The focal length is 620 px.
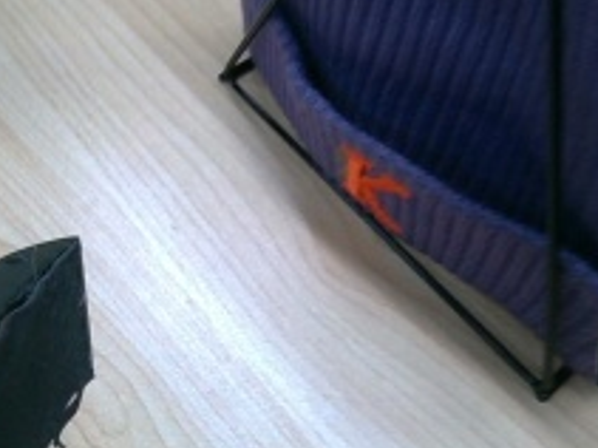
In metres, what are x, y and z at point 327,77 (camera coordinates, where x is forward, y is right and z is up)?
(0.226, 0.010, 0.053)

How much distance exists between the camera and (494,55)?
172 millimetres

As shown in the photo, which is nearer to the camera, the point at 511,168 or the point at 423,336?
the point at 511,168

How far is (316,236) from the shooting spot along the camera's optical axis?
246 millimetres

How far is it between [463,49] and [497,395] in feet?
0.392

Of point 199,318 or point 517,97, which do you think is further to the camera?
point 199,318

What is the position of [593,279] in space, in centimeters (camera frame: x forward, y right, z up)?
(17.5, 8.3, -1.6)

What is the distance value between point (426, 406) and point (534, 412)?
38 millimetres

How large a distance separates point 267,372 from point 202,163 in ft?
0.311

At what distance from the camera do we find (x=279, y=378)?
0.705 ft

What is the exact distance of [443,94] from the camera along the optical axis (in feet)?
0.640

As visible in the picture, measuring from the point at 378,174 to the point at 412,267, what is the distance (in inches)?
1.88

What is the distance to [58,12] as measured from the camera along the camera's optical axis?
30.1cm

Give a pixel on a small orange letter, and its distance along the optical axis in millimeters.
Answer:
(369, 188), 222 millimeters

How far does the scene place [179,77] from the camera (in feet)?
0.932

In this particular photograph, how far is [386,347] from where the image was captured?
0.733 ft

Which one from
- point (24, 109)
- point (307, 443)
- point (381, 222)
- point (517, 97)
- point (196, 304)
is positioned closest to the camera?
point (517, 97)

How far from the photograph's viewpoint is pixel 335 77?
8.75 inches
